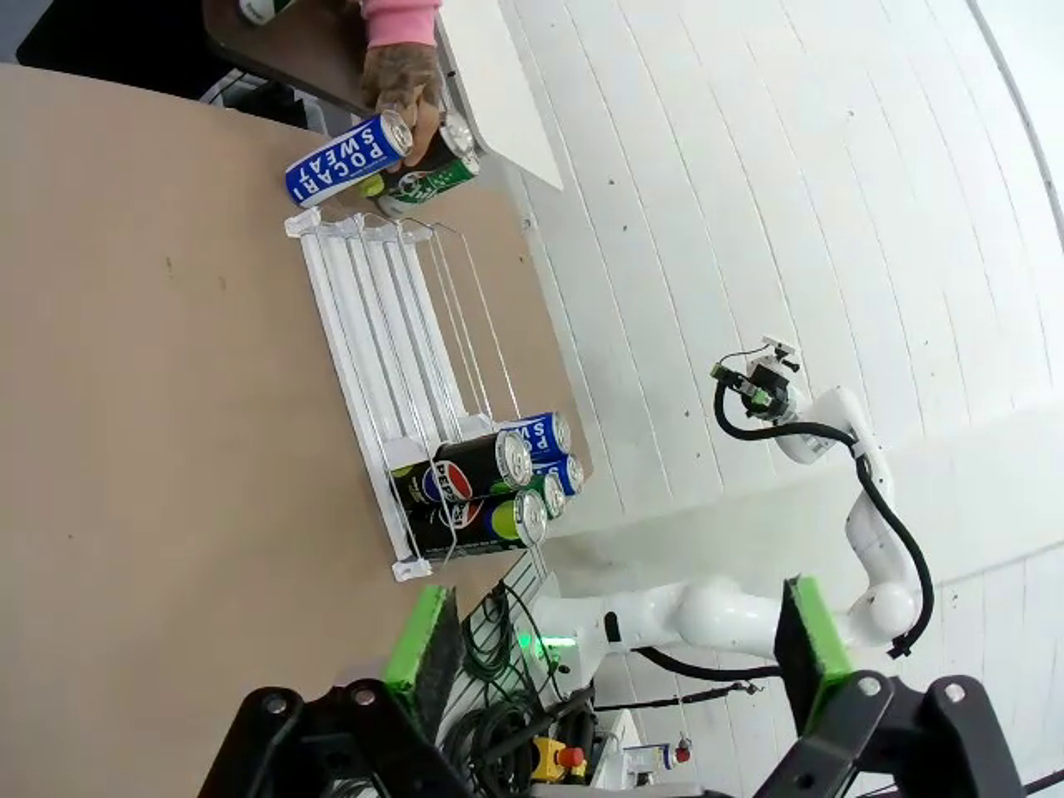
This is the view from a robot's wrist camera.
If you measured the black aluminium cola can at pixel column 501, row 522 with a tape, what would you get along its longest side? 14.0 cm.
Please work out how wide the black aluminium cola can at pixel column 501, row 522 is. 5.2 cm.
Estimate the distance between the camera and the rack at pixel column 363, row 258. 64.3 cm.
